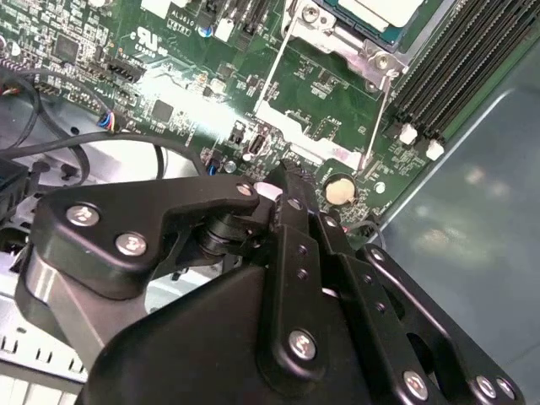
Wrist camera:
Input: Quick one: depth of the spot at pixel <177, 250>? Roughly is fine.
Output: About 4 inches
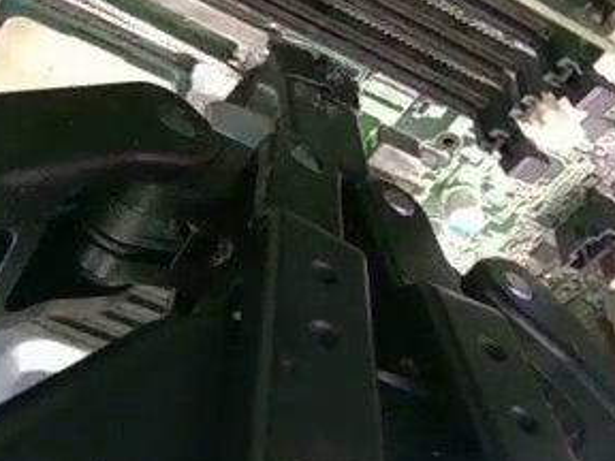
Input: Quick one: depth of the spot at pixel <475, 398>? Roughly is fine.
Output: About 3 inches
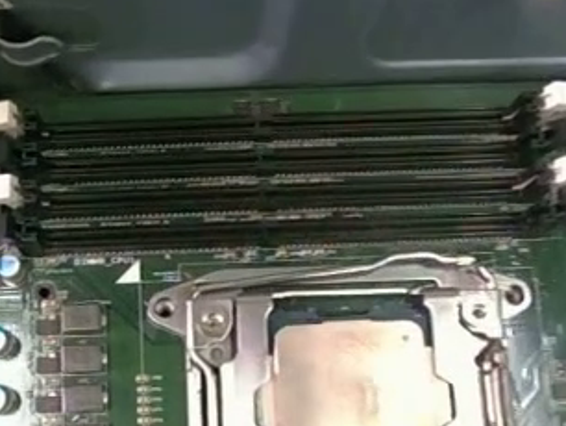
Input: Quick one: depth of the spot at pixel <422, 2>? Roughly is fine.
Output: About 7 inches
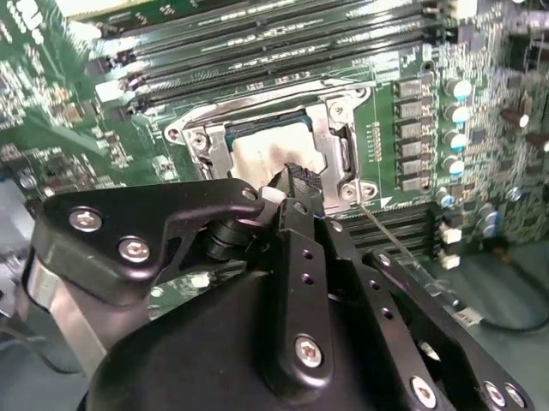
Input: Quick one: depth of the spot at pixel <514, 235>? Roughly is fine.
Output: About 8 inches
